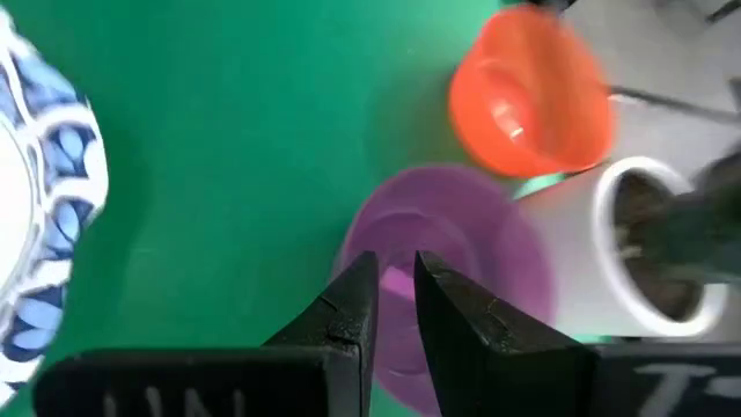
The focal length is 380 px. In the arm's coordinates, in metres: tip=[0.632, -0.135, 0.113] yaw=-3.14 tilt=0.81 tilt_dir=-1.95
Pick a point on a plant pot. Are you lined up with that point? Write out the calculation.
Plant pot: at (648, 244)
Where the gripper would land if lowered vertically: (321, 311)
Error right in the image ≈ 0.145 m
Error up in the image ≈ 0.031 m
Image right, in the arm's axes = (cos(yaw), sin(yaw)) = (cos(-3.14), sin(-3.14)) = (-1.000, -0.002)
Image up, in the arm's axes = (-sin(yaw), cos(yaw)) = (0.002, -1.000)
Move = error right × image right + error up × image up = 0.145 × (-1.000, -0.002) + 0.031 × (0.002, -1.000) = (-0.145, -0.031) m
New position = tip + move = (0.632, -0.135) + (-0.145, -0.031) = (0.487, -0.166) m
Distance to move = √((-0.145)² + (-0.031)²) = 0.148 m
Lined up (within 0.02 m)? 0.148 ≥ 0.02, so no
